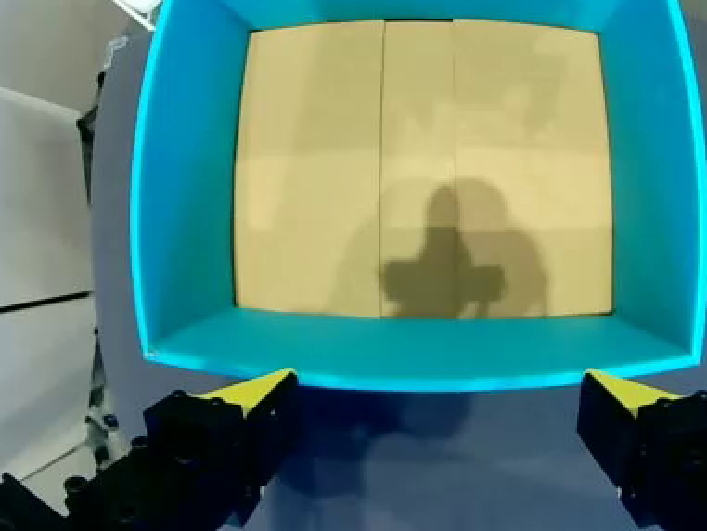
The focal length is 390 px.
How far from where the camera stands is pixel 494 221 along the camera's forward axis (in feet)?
1.042

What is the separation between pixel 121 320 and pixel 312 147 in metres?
0.321

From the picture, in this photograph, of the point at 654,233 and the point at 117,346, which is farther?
the point at 117,346

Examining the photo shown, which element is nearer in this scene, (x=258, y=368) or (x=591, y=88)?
(x=258, y=368)

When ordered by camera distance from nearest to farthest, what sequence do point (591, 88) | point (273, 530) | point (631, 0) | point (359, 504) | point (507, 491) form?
point (631, 0) → point (591, 88) → point (507, 491) → point (359, 504) → point (273, 530)

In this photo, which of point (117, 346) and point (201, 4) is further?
point (117, 346)

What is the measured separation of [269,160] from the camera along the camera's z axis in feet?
1.173

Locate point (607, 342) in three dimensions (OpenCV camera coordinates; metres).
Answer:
(0.171, 0.058, 0.226)

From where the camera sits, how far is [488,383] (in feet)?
0.652

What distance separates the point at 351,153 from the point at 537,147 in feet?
0.542

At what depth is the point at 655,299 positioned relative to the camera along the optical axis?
220mm

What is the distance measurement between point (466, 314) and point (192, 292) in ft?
0.765

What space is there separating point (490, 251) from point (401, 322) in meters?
0.098

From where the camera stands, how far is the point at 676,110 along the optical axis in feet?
0.565

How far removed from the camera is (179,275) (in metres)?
0.288

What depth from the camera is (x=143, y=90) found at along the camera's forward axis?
0.234 meters

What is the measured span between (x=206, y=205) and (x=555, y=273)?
311 millimetres

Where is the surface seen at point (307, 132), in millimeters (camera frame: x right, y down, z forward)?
(-46, -120, 347)

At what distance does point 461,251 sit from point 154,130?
26.5 cm

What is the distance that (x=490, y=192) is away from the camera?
316 millimetres

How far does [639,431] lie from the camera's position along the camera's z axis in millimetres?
61

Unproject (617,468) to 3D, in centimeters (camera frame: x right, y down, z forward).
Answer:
(5.8, 5.1, 6.9)

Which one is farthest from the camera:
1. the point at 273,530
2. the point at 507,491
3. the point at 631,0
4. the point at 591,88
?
the point at 273,530
